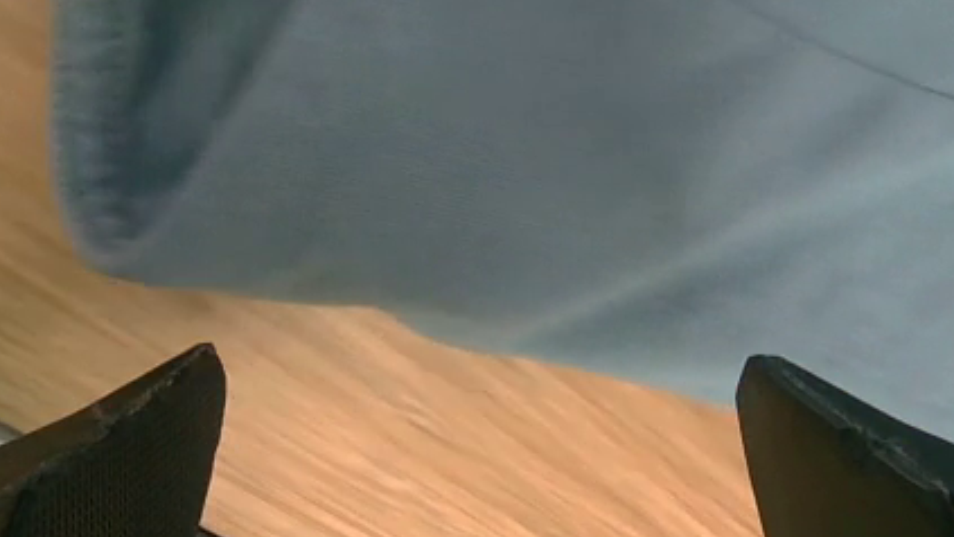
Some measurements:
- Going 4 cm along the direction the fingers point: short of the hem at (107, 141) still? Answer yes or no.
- No
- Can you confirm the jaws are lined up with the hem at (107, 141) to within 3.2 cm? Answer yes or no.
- No
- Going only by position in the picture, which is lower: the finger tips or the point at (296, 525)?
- The point at (296, 525)
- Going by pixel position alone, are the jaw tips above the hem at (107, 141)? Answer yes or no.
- No
